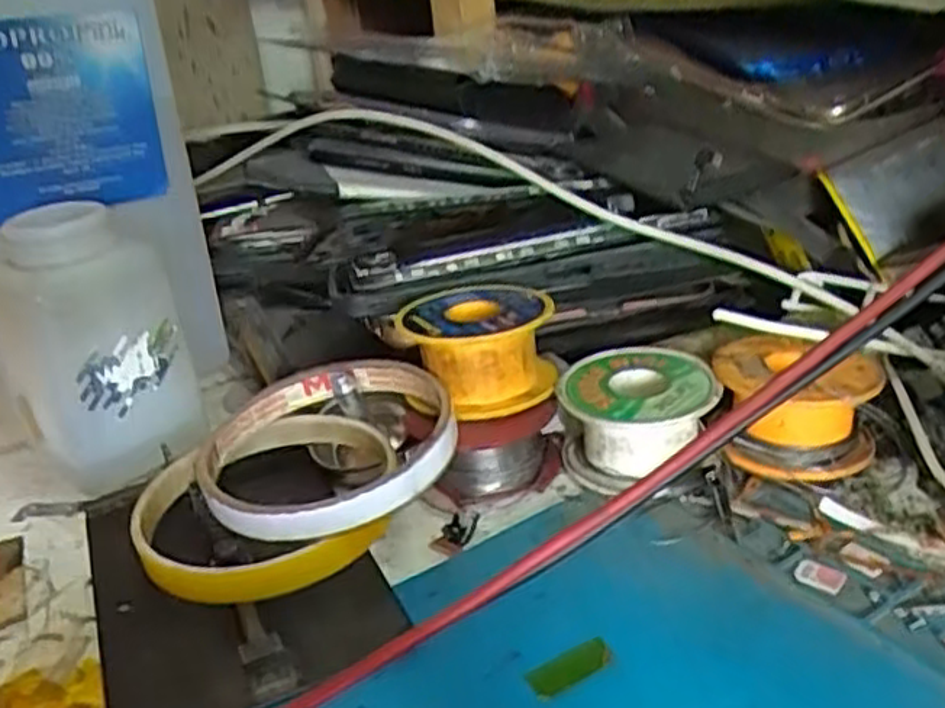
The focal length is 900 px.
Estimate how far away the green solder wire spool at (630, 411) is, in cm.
30.5
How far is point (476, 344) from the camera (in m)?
0.297
